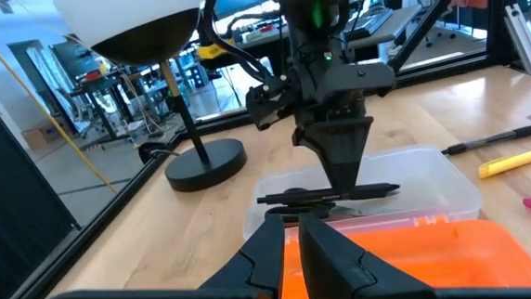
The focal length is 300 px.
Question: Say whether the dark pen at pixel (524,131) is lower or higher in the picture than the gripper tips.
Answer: higher

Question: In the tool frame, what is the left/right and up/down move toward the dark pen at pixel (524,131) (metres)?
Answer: 0.315m right and 0.025m down

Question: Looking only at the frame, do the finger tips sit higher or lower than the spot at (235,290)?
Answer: higher

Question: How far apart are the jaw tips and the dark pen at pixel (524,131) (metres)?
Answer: 0.413m

